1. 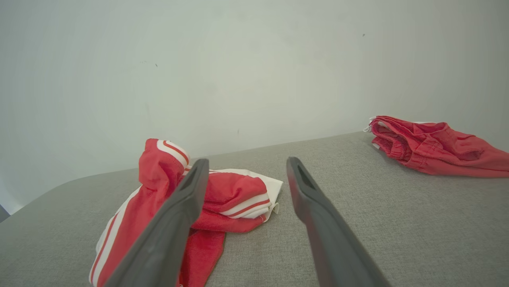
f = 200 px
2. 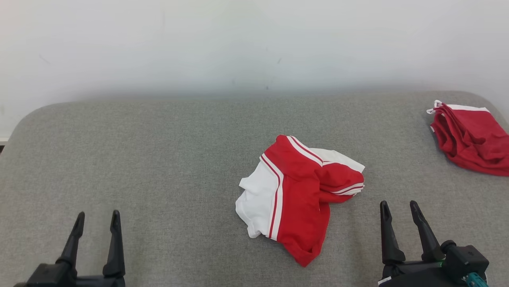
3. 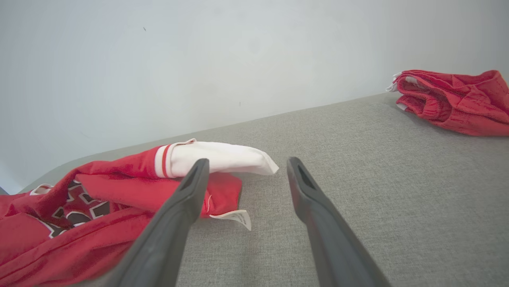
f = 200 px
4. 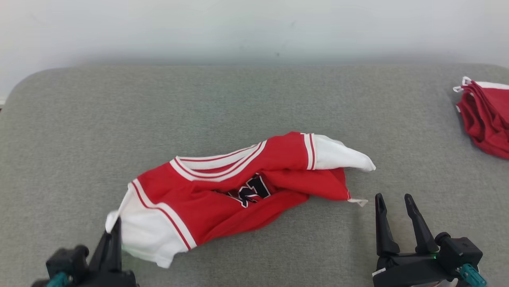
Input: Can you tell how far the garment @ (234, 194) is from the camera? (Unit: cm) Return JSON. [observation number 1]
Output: {"estimate_cm": 22.8}
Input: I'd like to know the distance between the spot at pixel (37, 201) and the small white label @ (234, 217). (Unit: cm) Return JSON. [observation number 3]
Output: {"estimate_cm": 22.0}
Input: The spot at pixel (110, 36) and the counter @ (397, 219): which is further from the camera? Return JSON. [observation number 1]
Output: {"estimate": "spot at pixel (110, 36)"}
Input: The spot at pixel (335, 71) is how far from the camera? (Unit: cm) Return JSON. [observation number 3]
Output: {"estimate_cm": 51.9}
